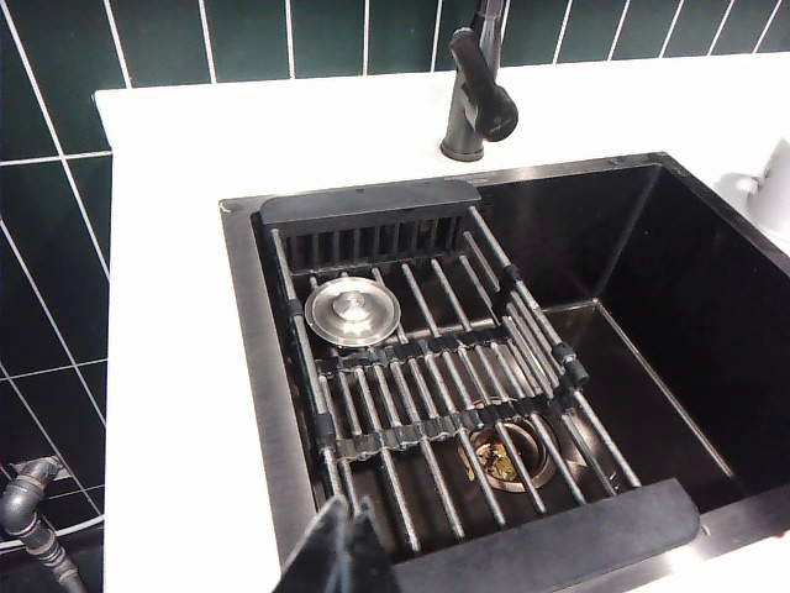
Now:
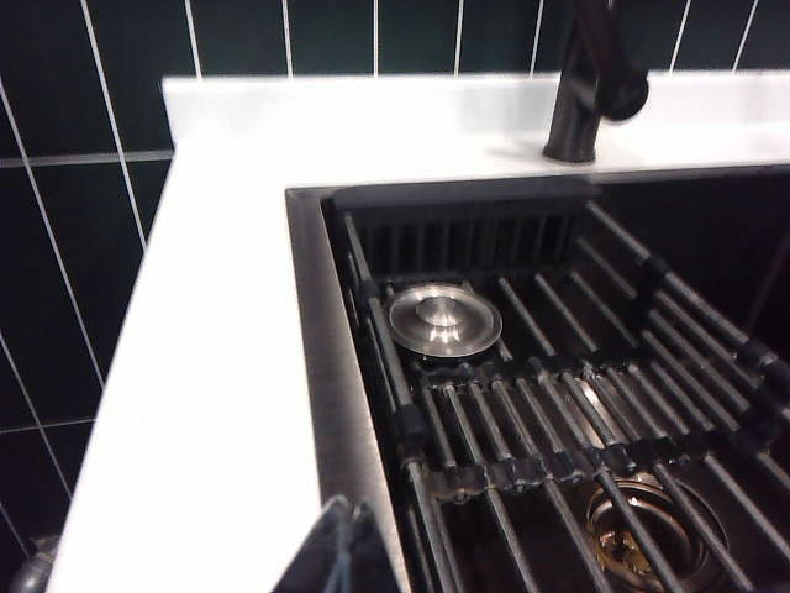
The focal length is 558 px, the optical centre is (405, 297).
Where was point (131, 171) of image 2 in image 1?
[72, 167]
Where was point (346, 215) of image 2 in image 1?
[273, 230]
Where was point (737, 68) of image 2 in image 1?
[611, 59]
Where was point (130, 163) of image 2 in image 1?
[70, 160]
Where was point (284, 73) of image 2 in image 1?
[208, 81]
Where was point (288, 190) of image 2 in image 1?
[221, 203]
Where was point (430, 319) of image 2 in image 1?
[344, 314]
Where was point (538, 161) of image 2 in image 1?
[436, 156]
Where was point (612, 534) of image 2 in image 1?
[488, 445]
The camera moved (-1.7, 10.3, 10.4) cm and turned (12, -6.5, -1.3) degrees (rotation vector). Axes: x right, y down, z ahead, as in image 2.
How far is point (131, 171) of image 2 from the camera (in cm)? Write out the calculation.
Same point in image 1: (72, 167)
Lens distortion: small
With the camera's turn undone = (72, 167) rotated by (-12, 6.5, 1.3) degrees = (162, 284)
Disparity in y = 284 - 171 = 113 px
Pixels from centre = 284 - 297 = -13 px
Depth = (focal length * move down - pixels from centre * move ahead) / disparity = (558 * 10.3 - (-13) * 10.4) / 113 = (5747.4 - (-135.2)) / 113 = 5882.6 / 113 = 52.1 cm
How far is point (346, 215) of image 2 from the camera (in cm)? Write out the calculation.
Same point in image 1: (273, 230)
Lens distortion: small
With the camera's turn undone = (273, 230) rotated by (-12, 6.5, 1.3) degrees = (339, 345)
Disparity in y = 345 - 215 = 130 px
Pixels from centre = 345 - 297 = 48 px
Depth = (focal length * move down - pixels from centre * move ahead) / disparity = (558 * 10.3 - 48 * 10.4) / 130 = (5747.4 - 499.2) / 130 = 5248.2 / 130 = 40.4 cm
